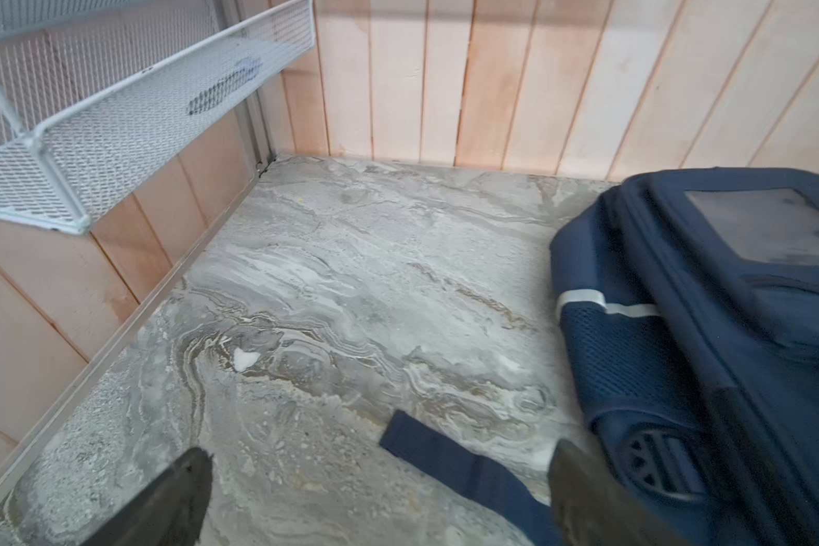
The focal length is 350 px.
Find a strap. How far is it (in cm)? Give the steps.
Position in the image: (472, 474)
Edge pixels: (471, 500), (496, 462)
Size in the image = sqrt((496 - 471)^2 + (500 - 462)^2) = 45 px
Physical size ≈ 2.5 cm
Distance from the camera = focal length * physical size / size in the image = 350 * 2.5 / 45 = 19.4 cm
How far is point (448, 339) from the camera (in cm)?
27.8
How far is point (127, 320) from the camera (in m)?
0.358
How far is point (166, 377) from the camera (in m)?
0.261
